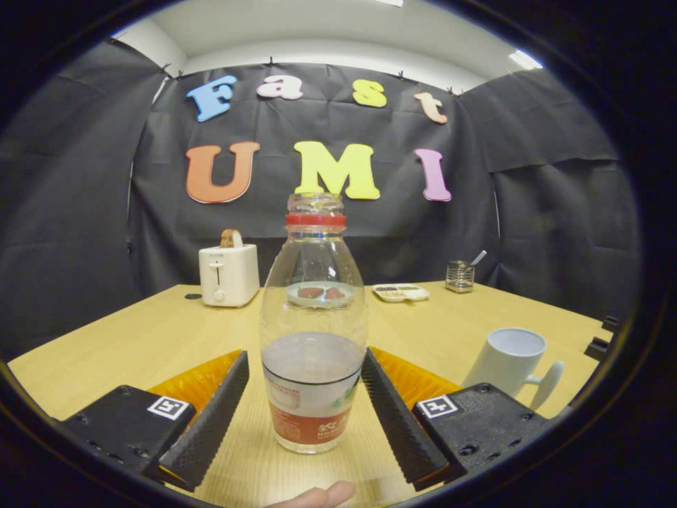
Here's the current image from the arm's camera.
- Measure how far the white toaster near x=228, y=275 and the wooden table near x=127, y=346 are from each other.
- It comes to 303 millimeters.
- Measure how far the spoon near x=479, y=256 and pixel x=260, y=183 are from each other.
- It comes to 826 millimeters.
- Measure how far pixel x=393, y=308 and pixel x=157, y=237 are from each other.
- It comes to 887 millimeters.
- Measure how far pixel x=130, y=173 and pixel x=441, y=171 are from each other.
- It comes to 1419 millimeters.
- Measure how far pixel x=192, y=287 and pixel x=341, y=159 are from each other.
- It comes to 800 millimeters.
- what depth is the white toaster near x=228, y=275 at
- Roughly 495 millimeters.
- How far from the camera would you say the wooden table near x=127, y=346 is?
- Depth: 226 millimeters.
